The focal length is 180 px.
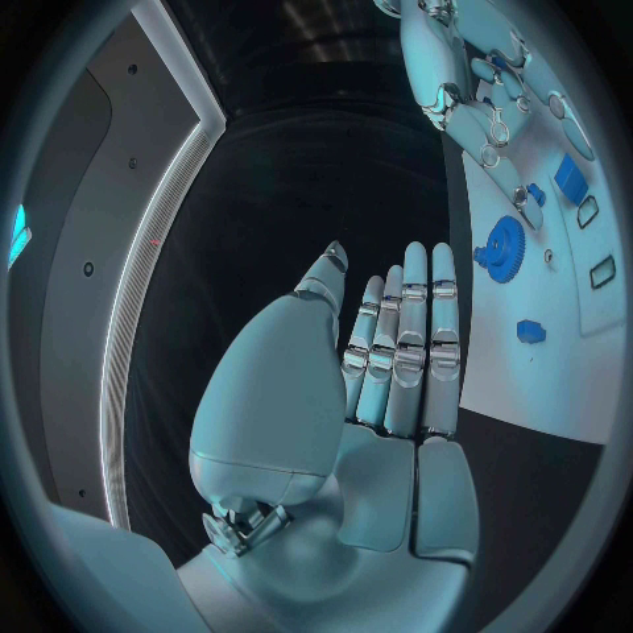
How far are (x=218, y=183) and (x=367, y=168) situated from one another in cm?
85.6

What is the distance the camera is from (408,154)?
24.88 inches

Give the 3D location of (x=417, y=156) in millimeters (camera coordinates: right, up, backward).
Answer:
(445, 586, -622)

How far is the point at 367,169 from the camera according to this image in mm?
653

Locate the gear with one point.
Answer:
(501, 240)

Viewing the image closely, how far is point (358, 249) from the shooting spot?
0.586 m

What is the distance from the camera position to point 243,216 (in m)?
0.743

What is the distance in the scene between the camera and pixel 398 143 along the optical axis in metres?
0.658

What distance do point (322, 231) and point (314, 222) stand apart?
50 millimetres

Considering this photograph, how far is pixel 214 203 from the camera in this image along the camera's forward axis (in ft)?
2.730

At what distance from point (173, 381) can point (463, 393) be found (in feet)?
3.132

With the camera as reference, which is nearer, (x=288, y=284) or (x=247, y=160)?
(x=288, y=284)

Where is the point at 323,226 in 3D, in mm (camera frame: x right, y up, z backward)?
(16, 269, -636)

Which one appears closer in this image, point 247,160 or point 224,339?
point 224,339

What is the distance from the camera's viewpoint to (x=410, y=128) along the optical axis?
26.48 inches

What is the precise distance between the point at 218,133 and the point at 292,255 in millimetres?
1344

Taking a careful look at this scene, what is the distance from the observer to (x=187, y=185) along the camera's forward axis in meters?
0.972
